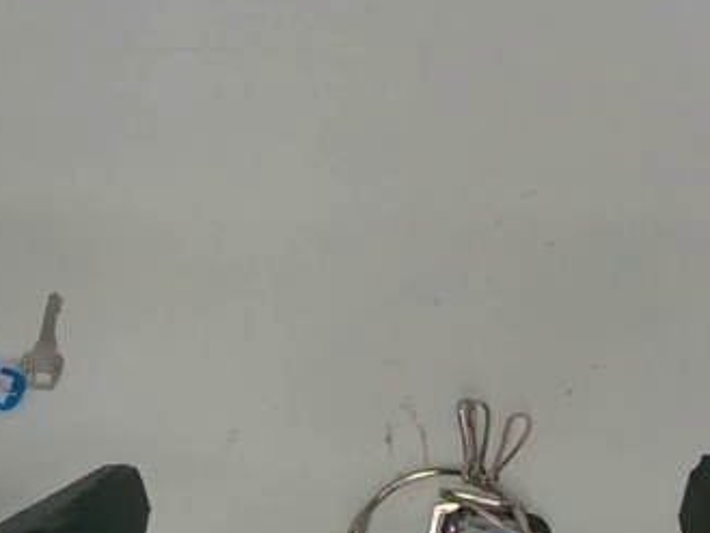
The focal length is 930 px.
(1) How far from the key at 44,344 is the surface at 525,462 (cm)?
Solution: It comes to 25.9 centimetres.
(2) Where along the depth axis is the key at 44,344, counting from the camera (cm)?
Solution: Roughly 49.8 centimetres from the viewpoint.
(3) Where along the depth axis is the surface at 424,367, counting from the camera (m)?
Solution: Around 0.439 metres.
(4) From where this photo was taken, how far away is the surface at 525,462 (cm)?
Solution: That's 41.0 centimetres.
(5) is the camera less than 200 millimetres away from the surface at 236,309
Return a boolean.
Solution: false
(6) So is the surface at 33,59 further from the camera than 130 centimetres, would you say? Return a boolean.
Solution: false
